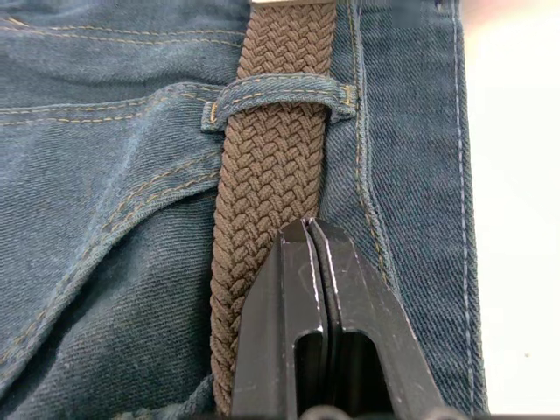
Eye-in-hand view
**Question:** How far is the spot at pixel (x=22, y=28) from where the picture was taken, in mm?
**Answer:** 146 mm

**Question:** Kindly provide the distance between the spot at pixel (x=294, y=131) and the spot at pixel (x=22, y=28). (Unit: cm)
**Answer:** 13.2 cm

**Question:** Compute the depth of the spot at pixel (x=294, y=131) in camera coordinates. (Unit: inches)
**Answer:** 4.0 in

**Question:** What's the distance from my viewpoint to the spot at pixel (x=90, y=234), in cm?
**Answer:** 9.6 cm

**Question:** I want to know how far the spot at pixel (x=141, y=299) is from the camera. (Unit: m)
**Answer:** 0.082 m

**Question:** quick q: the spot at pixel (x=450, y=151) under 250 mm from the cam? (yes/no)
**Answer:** Yes

